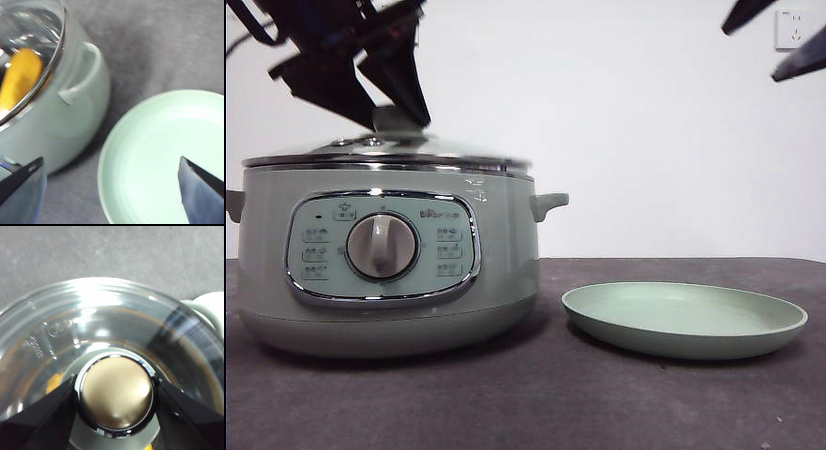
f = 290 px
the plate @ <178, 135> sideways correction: 8.3cm right
